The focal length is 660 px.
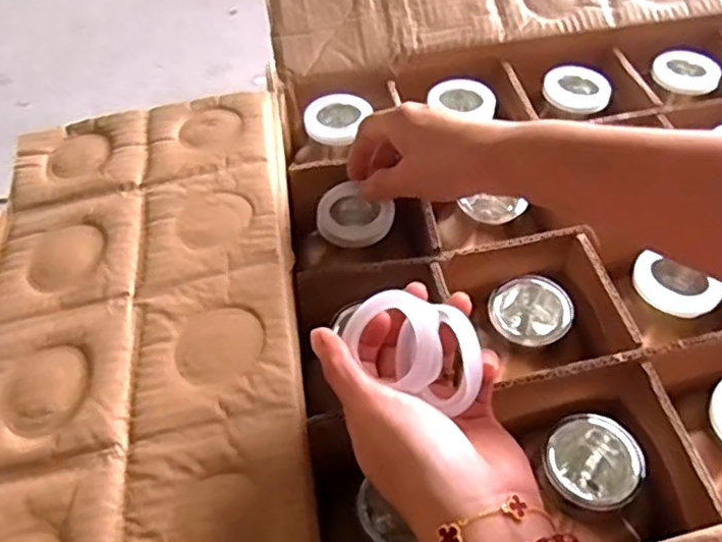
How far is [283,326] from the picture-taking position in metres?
0.38

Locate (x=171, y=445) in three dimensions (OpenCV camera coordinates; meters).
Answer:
(-0.098, 0.090, 0.344)

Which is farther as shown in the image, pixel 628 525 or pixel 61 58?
pixel 61 58

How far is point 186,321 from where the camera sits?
1.289ft

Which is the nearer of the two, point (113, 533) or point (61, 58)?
point (113, 533)

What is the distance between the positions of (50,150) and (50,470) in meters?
0.27

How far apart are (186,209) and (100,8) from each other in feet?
4.55

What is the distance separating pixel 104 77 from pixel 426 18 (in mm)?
1017

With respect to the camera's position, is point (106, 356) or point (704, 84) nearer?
point (106, 356)

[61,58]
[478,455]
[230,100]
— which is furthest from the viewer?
[61,58]

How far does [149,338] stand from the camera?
389 mm

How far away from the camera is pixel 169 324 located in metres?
0.39

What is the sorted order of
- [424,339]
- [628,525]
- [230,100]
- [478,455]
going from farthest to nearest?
1. [230,100]
2. [628,525]
3. [424,339]
4. [478,455]

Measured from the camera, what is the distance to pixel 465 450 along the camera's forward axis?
278mm

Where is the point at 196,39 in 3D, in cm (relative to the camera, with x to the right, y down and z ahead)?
(-37.7, -53.0, 151.1)

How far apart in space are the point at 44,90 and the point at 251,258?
3.790 feet

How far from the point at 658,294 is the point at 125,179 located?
1.240ft

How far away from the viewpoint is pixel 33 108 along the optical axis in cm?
130.5

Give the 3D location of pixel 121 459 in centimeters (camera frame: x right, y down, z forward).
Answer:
(-12.3, 9.7, 34.4)

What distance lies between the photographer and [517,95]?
53.4 cm

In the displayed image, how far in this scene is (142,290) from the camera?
413mm

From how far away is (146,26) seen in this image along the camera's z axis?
1.55m

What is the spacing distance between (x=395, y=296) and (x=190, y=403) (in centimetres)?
12.9
